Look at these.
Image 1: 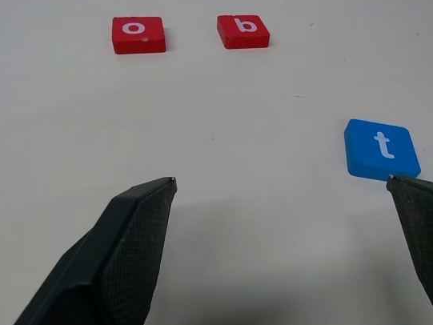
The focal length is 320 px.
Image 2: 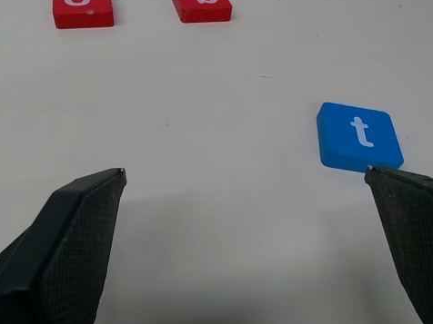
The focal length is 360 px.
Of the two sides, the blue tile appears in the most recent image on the right.
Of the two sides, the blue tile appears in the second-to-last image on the right.
